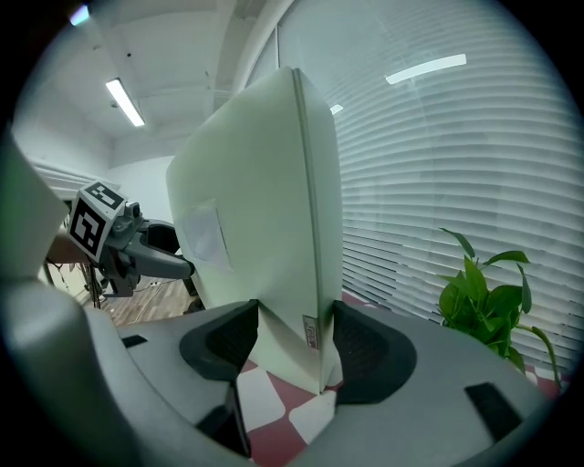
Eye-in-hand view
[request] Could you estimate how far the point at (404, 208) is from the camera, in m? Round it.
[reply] That's 0.24 meters.
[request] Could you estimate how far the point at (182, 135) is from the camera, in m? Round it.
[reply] That's 2.35 meters.
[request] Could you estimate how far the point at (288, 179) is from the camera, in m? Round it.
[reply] That's 0.07 meters.
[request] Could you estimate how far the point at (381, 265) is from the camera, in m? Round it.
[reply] That's 0.30 meters.
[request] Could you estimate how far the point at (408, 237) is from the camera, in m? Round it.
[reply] That's 0.24 meters.
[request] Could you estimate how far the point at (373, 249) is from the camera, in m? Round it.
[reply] That's 0.32 meters.
